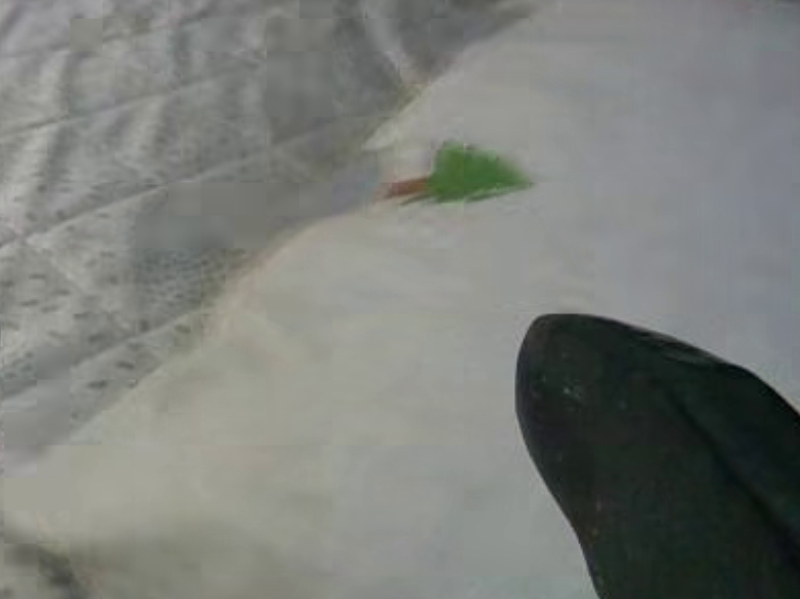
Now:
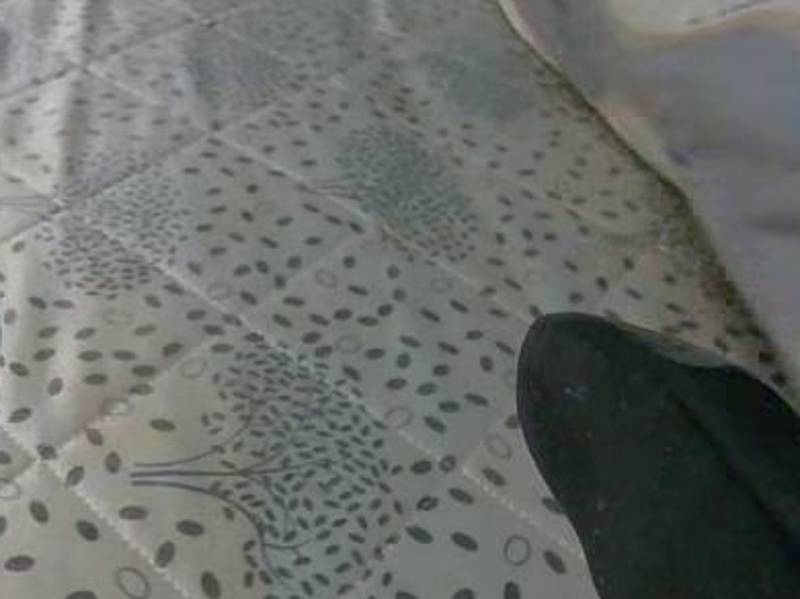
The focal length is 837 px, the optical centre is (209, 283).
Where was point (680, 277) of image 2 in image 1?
hidden
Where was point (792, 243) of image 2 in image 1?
hidden
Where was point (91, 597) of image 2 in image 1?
out of view
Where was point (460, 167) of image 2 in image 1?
hidden
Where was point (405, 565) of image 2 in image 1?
out of view
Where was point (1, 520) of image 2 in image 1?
out of view
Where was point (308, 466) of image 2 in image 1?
out of view
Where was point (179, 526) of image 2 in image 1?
out of view
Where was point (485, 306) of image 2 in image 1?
hidden
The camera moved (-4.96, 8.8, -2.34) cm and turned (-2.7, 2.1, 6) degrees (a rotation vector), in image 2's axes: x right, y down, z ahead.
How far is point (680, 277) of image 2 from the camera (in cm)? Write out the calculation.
Match in image 1: hidden, so can't triangulate
Depth by eye: about 38.2 cm
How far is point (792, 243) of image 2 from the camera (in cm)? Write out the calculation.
Match in image 1: hidden, so can't triangulate
Depth by eye: about 30.6 cm
